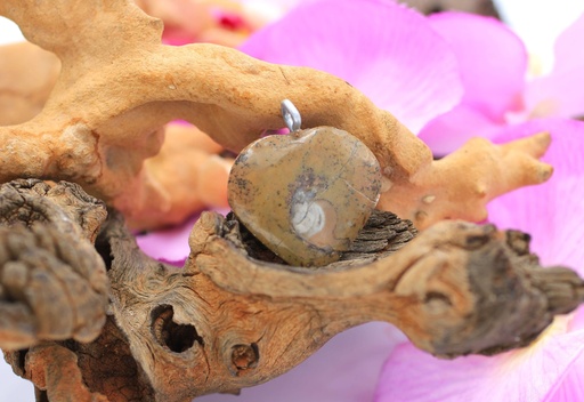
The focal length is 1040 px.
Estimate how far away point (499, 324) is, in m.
0.145
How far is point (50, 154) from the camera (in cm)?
17.0
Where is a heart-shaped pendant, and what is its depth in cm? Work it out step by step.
Position in the image: (306, 192)
Endpoints: (229, 201), (380, 184)
Size in pixels = √((380 − 229)² + (201 − 184)²) = 152 px
True size ≈ 2.4 cm
Depth = focal length × true size / size in pixels = 1040 × 2.4 / 152 = 16.4 cm
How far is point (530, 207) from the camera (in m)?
0.213
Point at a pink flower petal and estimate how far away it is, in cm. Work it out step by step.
Position in the image: (479, 78)
Endpoints: (459, 146), (491, 18)
Size in pixels = √((491 − 459)² + (146 − 18)²) = 132 px
True size ≈ 3.2 cm
Depth = focal length × true size / size in pixels = 1040 × 3.2 / 132 = 25.2 cm
